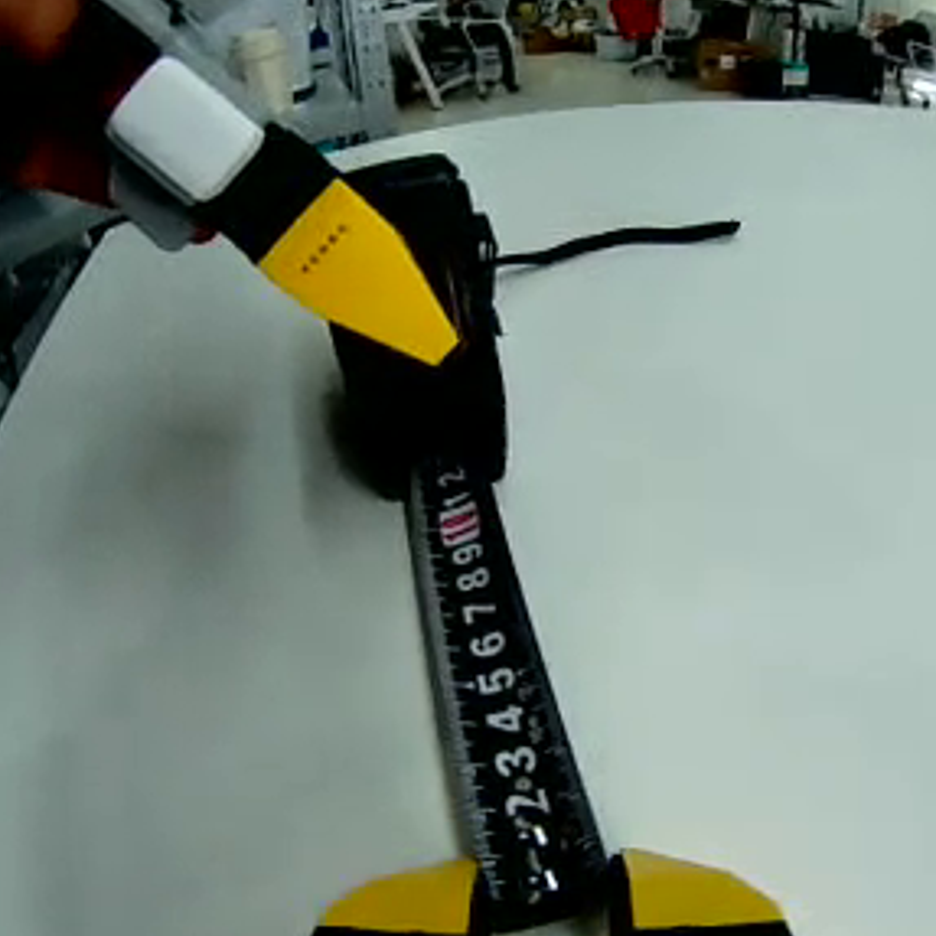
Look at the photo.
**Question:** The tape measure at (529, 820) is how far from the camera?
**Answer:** 11.4 centimetres.

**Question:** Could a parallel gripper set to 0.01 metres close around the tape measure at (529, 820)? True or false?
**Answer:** False.

